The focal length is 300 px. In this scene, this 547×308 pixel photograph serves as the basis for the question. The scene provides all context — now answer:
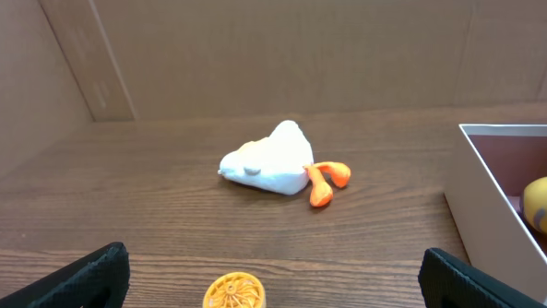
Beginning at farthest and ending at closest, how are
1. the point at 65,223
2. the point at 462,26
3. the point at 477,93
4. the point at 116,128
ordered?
the point at 116,128 → the point at 477,93 → the point at 462,26 → the point at 65,223

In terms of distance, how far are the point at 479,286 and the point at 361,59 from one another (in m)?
0.534

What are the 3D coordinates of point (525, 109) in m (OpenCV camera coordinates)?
(0.449, -0.080, 0.523)

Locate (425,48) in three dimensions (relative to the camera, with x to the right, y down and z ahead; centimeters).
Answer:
(27.0, -18.8, 52.5)

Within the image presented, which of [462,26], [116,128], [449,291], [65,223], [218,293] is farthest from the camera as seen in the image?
[116,128]

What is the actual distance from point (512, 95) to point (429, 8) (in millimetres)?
235

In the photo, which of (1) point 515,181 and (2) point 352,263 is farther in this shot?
(1) point 515,181

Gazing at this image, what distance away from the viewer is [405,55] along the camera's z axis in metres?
0.536

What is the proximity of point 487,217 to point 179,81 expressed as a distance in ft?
1.849

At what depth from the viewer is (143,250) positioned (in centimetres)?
33.4

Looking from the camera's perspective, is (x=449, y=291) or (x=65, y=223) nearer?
(x=449, y=291)

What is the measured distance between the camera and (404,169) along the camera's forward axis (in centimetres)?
41.2

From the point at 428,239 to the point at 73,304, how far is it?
0.314 m

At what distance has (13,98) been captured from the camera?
1.755 feet

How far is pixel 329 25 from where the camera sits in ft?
1.722

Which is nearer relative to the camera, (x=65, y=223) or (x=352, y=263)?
(x=352, y=263)

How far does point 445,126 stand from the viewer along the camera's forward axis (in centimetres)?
50.0

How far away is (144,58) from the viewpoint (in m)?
0.600

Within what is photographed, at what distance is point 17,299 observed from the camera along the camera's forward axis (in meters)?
0.061

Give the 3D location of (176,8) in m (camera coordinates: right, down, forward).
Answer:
(-0.177, -0.265, 0.543)

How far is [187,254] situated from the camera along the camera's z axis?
0.321 metres

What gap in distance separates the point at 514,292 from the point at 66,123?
0.766 meters

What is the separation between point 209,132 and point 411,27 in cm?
41.1
